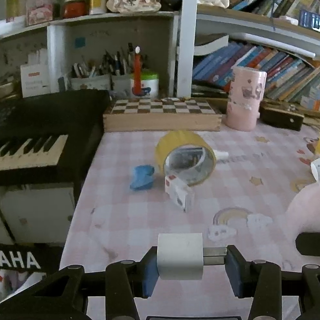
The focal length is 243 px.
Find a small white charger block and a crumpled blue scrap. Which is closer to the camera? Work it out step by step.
Small white charger block: pixel (180, 256), depth ~ 13.1 cm
Crumpled blue scrap: pixel (141, 176), depth ~ 36.5 cm
Comparison: 13.1 < 36.5
Answer: small white charger block
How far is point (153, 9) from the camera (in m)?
0.487
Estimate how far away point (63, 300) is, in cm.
6.5
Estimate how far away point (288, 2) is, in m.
0.580
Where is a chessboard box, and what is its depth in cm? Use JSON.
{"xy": [161, 115], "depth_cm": 53.6}
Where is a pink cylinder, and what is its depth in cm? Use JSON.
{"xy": [245, 99], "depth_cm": 56.1}
